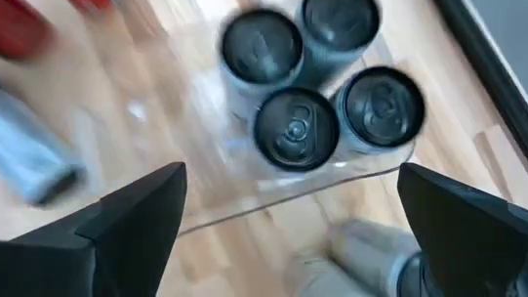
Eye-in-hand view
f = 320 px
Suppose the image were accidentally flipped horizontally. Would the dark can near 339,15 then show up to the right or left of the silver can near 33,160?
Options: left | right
left
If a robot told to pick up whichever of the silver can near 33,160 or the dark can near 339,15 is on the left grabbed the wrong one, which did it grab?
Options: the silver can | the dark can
the dark can
